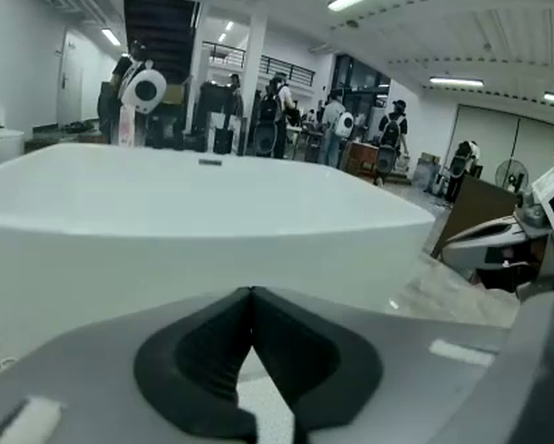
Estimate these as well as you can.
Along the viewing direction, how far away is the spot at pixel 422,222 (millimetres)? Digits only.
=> 651
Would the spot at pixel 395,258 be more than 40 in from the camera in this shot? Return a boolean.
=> False
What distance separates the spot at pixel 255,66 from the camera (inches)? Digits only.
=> 107.9
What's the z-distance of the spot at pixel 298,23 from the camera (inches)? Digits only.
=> 104.0
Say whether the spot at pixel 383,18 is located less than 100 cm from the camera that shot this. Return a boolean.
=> False
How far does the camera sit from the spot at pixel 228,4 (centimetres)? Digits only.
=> 206.4
